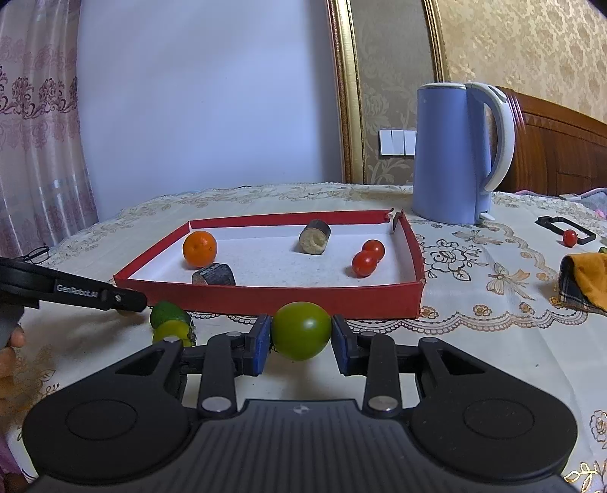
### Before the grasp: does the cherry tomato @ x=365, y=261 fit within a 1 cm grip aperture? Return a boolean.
false

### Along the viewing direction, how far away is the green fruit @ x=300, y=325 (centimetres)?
approximately 13.2 cm

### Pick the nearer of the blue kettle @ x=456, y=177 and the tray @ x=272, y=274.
the tray

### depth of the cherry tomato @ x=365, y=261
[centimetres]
approximately 28.7 cm

